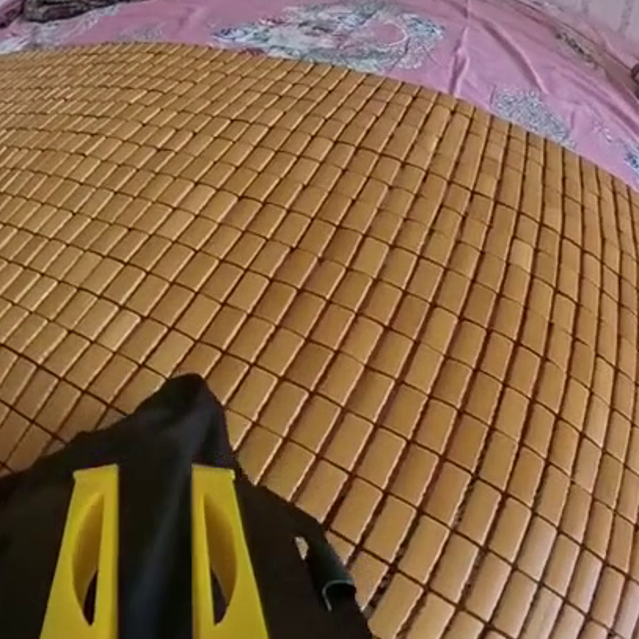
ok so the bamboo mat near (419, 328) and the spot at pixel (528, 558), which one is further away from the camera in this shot the bamboo mat near (419, 328)
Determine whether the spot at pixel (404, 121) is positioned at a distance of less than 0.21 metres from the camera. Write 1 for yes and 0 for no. 0
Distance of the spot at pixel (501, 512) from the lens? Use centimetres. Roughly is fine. 25 centimetres
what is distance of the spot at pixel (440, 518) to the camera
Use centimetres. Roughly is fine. 25 centimetres
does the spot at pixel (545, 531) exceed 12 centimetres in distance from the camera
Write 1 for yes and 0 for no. 1
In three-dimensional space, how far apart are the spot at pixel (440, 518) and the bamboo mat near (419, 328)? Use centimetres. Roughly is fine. 14 centimetres
